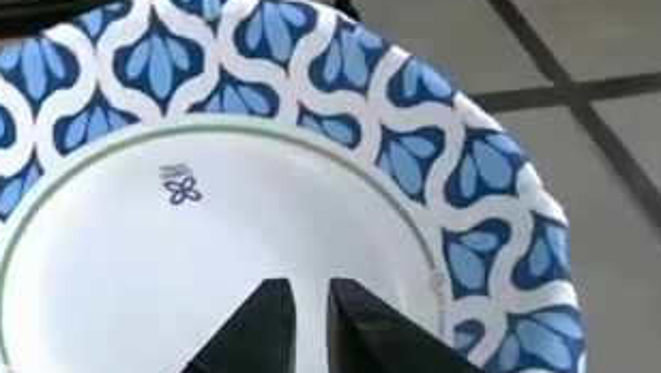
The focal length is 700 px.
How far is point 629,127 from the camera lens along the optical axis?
1.880m

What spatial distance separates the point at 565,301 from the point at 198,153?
0.125 meters

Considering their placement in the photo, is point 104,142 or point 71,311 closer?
point 71,311

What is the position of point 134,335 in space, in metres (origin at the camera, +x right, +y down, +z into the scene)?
(-0.055, 0.042, 0.191)

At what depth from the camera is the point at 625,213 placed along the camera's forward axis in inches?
66.10

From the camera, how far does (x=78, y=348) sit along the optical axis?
184 mm

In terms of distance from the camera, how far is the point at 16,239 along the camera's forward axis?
191 millimetres

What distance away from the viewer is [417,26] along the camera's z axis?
1.994 m

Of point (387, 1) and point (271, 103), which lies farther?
point (387, 1)

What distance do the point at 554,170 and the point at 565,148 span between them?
89 mm

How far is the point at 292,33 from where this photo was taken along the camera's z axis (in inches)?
8.92

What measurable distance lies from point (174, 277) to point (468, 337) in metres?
0.086

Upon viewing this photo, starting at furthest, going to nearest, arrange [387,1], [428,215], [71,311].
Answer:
[387,1], [428,215], [71,311]

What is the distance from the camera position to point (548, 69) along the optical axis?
1.968m

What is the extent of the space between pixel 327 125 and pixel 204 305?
72 millimetres

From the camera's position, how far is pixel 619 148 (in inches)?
71.52

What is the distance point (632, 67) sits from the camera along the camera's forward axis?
2042mm

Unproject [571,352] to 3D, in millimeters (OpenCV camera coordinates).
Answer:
(53, 37, 158)

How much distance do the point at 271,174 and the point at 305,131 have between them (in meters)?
0.018

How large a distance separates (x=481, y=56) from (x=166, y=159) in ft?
5.961

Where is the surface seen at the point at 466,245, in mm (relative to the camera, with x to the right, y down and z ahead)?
(37, 17, 198)

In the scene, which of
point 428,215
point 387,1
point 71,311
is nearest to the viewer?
point 71,311
